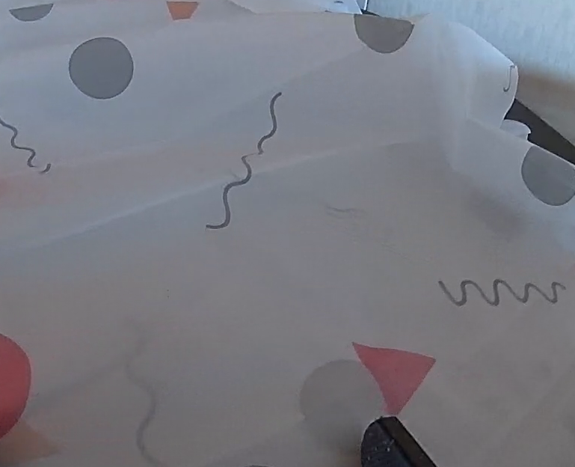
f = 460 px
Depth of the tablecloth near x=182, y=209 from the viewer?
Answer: 6.6 in.
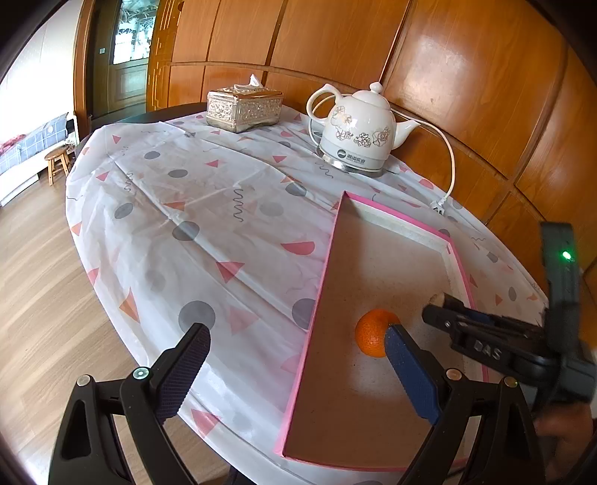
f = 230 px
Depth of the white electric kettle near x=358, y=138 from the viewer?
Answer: 14.6 in.
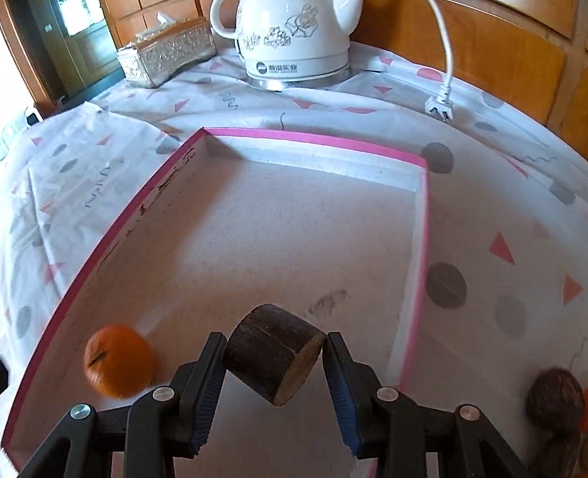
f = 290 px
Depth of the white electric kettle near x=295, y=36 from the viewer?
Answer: 10.9 in.
